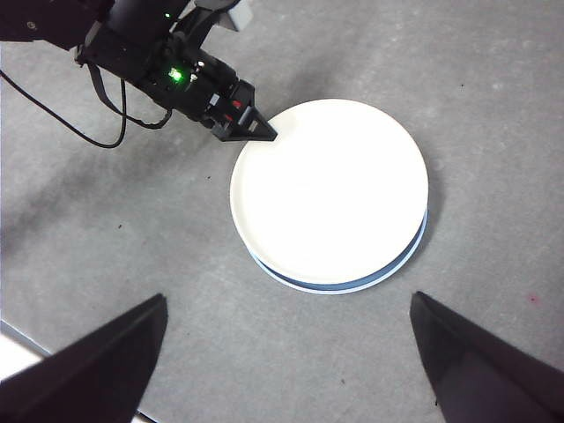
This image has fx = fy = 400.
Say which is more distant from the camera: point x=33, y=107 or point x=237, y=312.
Point x=33, y=107.
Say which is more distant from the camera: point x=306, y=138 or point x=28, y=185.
Point x=28, y=185.
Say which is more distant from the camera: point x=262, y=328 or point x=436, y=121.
Point x=436, y=121.
